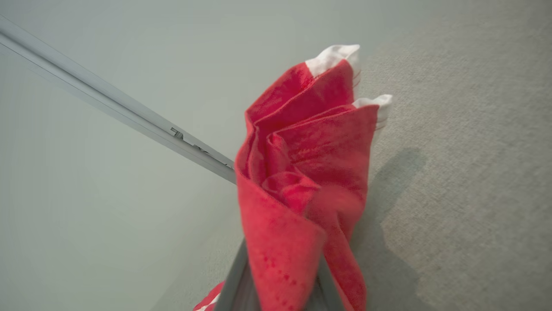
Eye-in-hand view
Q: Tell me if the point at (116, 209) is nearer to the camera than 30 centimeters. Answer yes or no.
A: No
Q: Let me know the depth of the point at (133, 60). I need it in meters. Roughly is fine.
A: 0.46 meters
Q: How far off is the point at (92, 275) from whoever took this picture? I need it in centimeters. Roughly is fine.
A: 72 centimeters
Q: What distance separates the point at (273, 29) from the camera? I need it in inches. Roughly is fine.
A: 19 inches
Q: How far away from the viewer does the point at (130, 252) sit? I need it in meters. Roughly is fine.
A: 0.71 meters
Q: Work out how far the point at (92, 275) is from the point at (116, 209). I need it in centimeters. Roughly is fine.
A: 31 centimeters
